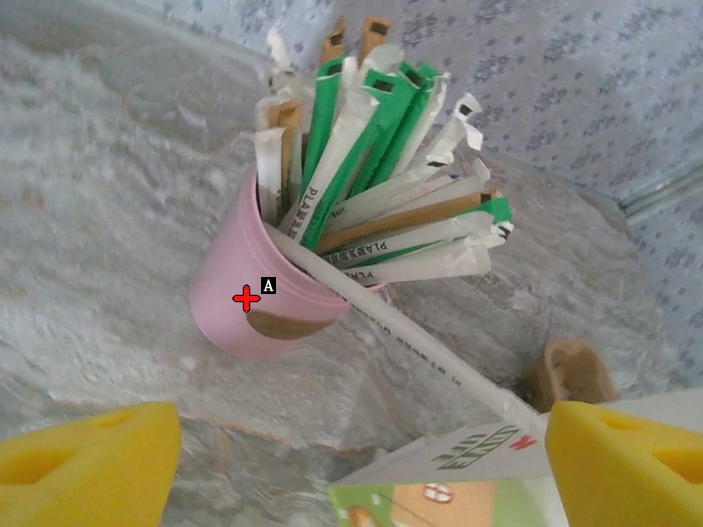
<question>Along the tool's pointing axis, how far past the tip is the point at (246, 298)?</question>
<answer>0.155m</answer>
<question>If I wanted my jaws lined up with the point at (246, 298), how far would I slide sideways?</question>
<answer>left: 0.069m</answer>
